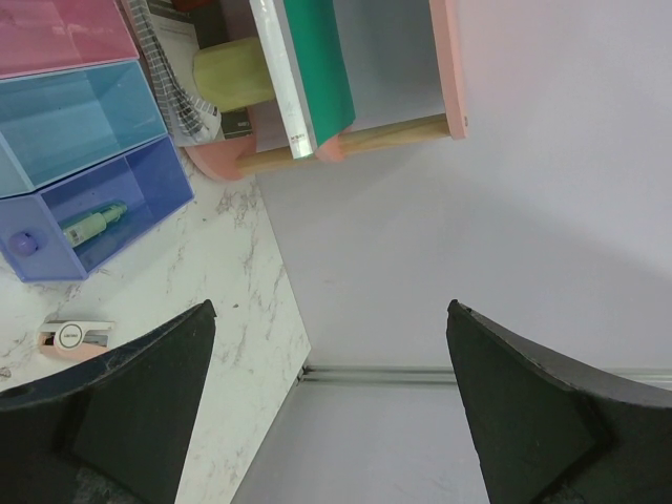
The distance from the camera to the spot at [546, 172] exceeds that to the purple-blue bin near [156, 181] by 0.129 metres.
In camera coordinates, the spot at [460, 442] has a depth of 0.663 metres.
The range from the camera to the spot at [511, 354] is 0.094 metres.
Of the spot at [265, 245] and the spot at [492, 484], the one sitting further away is the spot at [265, 245].
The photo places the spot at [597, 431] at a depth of 0.063 metres.
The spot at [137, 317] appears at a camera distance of 0.459 metres.
